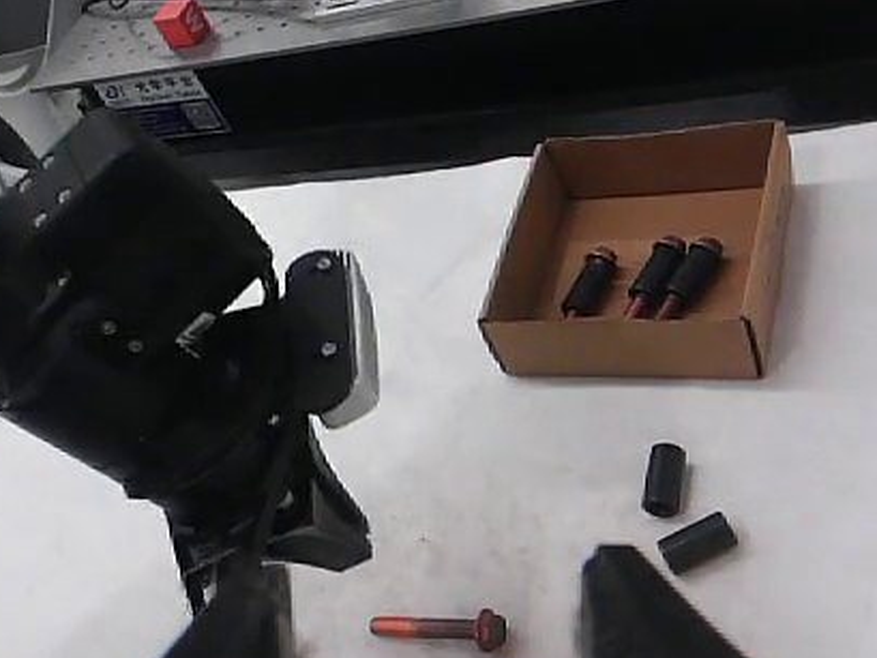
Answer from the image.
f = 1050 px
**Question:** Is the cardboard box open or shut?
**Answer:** Open

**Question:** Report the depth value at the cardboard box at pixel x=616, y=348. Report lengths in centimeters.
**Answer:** The estimated depth of the cardboard box at pixel x=616, y=348 from the camera is 56.2 cm.

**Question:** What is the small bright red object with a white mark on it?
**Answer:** A red cube

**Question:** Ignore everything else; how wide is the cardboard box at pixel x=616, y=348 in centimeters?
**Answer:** The cardboard box at pixel x=616, y=348 is approximately 15.6 cm in width.

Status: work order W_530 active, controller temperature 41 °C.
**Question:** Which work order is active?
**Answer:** The active work order is W_530.

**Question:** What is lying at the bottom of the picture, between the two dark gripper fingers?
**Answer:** It is a reddish metal bolt lying on its side.

